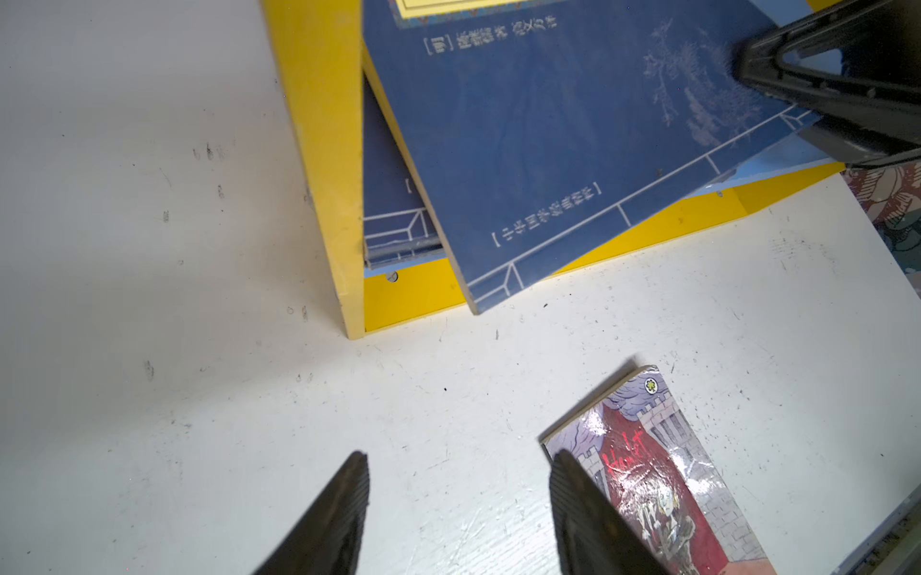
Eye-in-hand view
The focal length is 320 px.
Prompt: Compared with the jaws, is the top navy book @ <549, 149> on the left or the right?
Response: right

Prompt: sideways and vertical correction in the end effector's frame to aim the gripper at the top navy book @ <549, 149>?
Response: right 0.04 meters, up 0.07 meters

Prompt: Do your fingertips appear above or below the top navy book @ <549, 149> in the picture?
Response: below

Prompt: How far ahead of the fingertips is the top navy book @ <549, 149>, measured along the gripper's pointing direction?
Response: 0.07 meters

